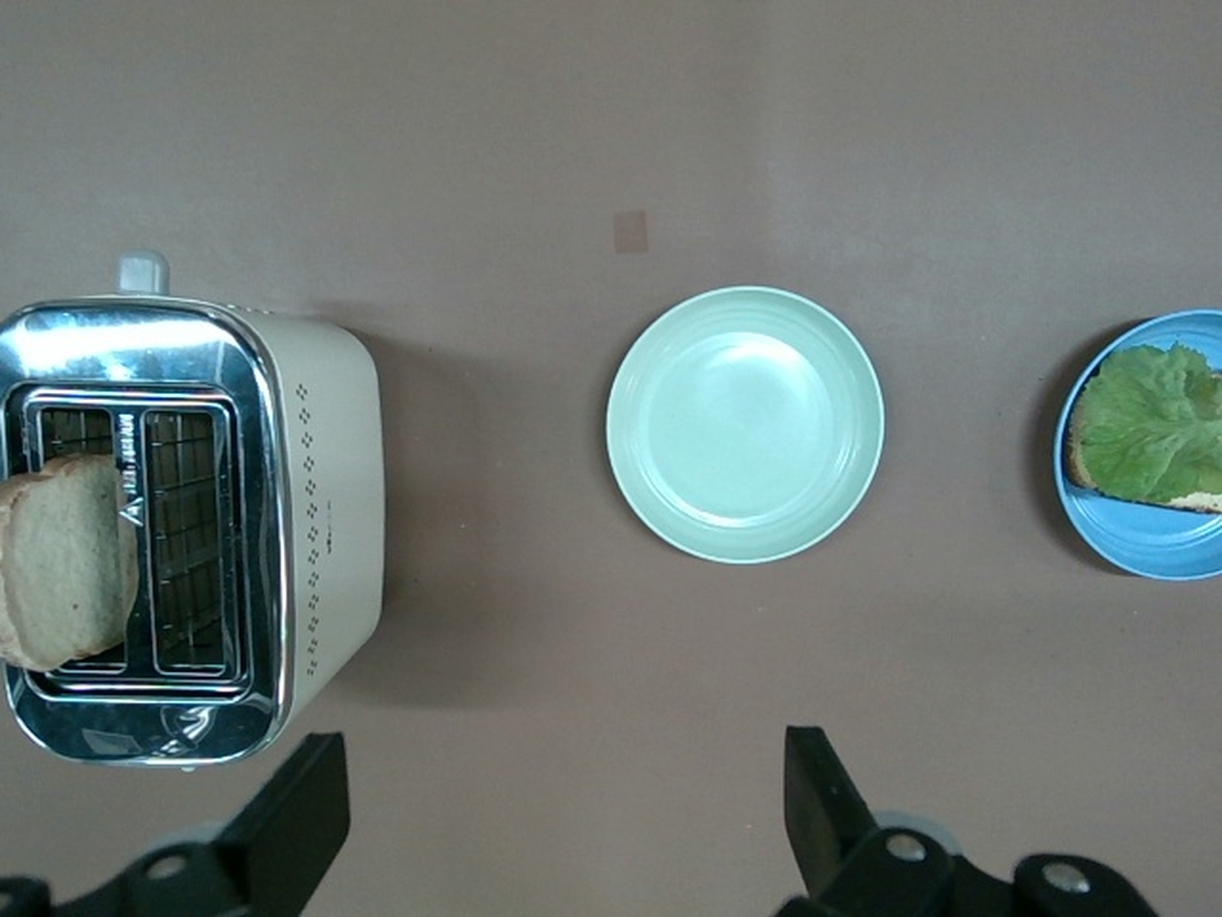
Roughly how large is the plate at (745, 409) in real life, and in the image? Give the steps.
Actual size ≈ 20.0 cm
Edges: (745, 287), (745, 562)
Size in pixels = 562 - 287 = 275 px
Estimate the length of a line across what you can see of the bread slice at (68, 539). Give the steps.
Actual size ≈ 10.2 cm
Edges: (68, 457), (68, 660)
Size in pixels = 660 - 457 = 203 px
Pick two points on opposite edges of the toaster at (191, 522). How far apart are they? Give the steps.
Actual size ≈ 24.9 cm
Edges: (191, 300), (191, 767)
Size in pixels = 767 - 300 = 467 px
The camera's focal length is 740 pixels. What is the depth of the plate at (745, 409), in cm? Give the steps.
Distance from the camera = focal length × actual size / size in pixels = 740 × 20.0 / 275 = 53.8 cm
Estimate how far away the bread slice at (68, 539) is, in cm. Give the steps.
Distance from the camera = focal length × actual size / size in pixels = 740 × 10.2 / 203 = 37.2 cm
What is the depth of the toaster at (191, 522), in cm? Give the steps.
Distance from the camera = focal length × actual size / size in pixels = 740 × 24.9 / 467 = 39.5 cm
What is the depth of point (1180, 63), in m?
0.53
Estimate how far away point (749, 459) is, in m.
0.55
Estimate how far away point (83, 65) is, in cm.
52.1
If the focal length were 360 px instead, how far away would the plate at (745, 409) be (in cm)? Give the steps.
Distance from the camera = focal length × actual size / size in pixels = 360 × 20.0 / 275 = 26.2 cm
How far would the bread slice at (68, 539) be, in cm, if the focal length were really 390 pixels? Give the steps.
Distance from the camera = focal length × actual size / size in pixels = 390 × 10.2 / 203 = 19.6 cm
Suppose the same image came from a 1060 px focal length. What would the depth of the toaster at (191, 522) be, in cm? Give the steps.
Distance from the camera = focal length × actual size / size in pixels = 1060 × 24.9 / 467 = 56.5 cm
